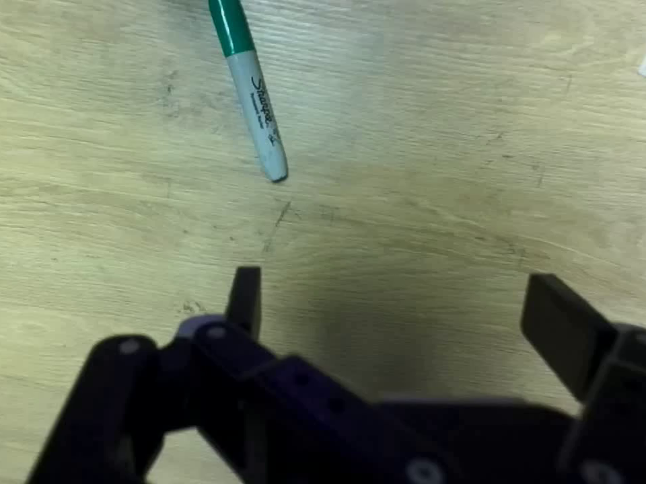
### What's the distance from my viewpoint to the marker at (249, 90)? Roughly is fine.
32 centimetres

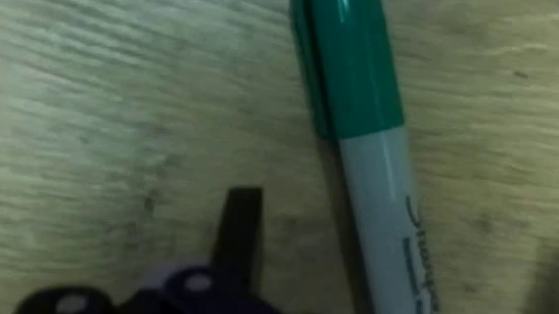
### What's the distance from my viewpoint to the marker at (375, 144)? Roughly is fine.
17 centimetres

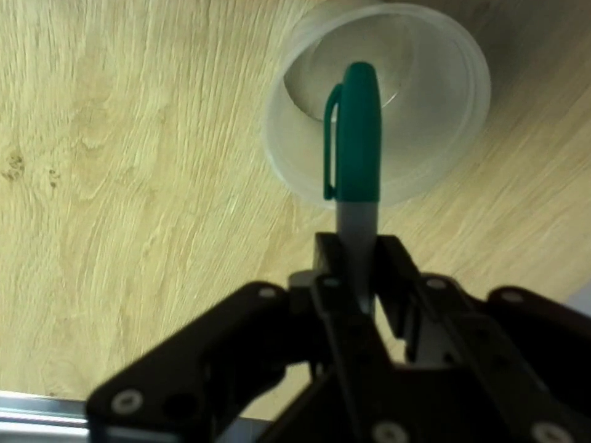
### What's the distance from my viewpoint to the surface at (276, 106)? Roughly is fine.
23 centimetres

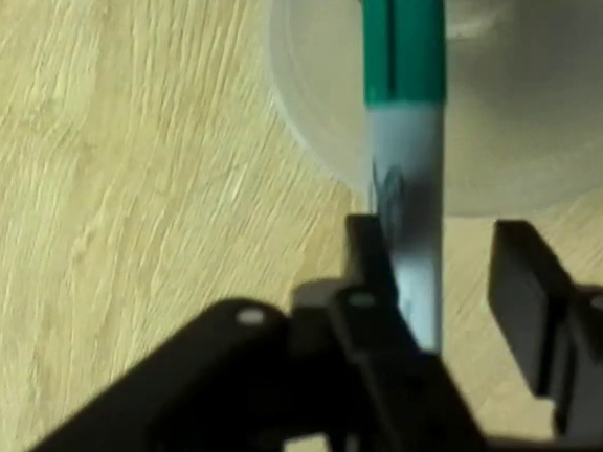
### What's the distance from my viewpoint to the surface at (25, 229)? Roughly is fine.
34 centimetres

